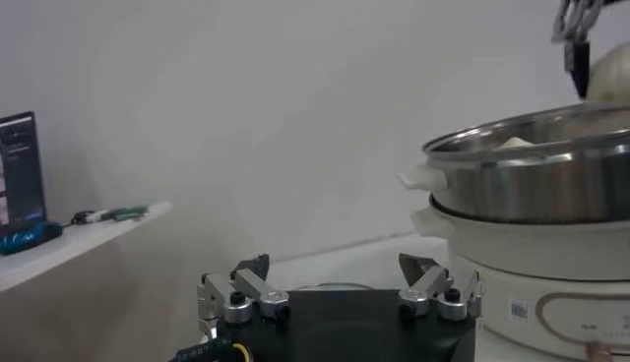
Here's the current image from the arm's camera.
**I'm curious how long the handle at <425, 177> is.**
Approx. 0.055 meters.

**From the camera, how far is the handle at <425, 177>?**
Approx. 0.365 meters.

